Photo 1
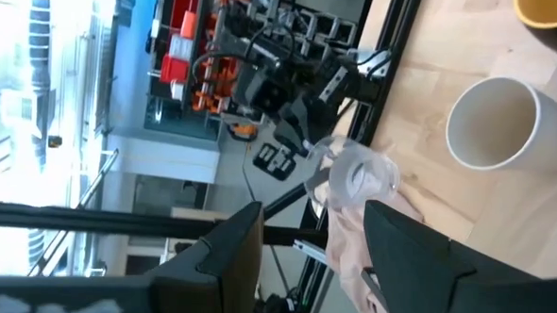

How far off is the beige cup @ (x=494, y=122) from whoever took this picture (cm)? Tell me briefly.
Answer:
Roughly 29.4 cm from the viewpoint.
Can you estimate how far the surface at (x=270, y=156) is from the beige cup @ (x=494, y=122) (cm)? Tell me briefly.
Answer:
About 26.1 cm, straight-line.
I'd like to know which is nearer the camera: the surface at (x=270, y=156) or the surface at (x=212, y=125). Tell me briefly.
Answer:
The surface at (x=270, y=156), by the look of it.
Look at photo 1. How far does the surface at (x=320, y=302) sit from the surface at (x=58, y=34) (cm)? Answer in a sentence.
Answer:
My estimate is 410.2 cm.
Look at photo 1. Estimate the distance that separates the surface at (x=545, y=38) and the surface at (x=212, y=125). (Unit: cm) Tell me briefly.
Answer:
approx 514.1 cm
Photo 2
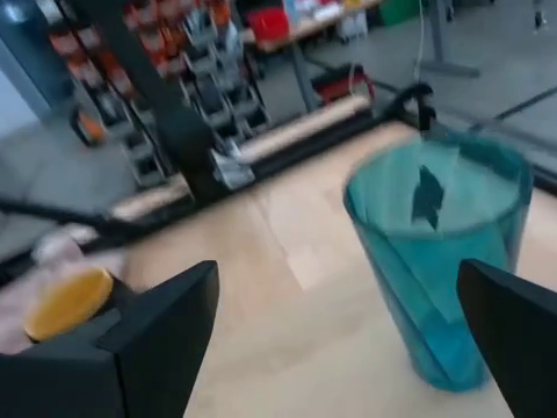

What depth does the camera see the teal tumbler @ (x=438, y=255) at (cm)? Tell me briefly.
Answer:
About 15.7 cm.
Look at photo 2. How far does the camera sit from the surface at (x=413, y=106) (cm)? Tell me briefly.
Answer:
About 67.2 cm.
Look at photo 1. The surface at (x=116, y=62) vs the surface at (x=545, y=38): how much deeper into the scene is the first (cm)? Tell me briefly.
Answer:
Just about 429.4 cm.
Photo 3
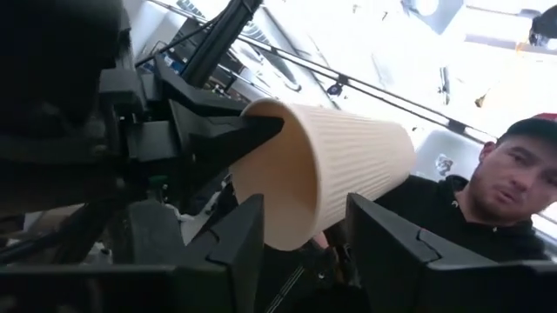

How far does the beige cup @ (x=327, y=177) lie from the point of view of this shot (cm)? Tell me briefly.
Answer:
Depth: 12.7 cm.
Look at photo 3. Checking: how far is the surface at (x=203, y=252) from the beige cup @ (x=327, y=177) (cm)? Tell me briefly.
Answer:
Around 7.6 cm.
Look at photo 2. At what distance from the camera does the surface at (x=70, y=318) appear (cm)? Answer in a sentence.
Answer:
That's 35.9 cm.
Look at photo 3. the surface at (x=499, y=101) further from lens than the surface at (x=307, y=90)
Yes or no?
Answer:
no
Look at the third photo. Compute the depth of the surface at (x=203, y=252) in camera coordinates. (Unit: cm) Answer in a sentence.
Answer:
Its depth is about 6.3 cm.
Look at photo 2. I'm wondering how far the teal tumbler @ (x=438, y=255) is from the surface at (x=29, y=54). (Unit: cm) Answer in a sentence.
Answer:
That's roughly 550.7 cm.
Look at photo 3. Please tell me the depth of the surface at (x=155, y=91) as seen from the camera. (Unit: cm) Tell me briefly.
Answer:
14.8 cm, roughly.
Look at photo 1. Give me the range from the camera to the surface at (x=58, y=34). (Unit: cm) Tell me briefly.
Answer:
Close to 345.0 cm.
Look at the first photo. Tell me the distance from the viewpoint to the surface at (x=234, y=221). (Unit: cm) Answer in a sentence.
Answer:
It's about 8.6 cm away.
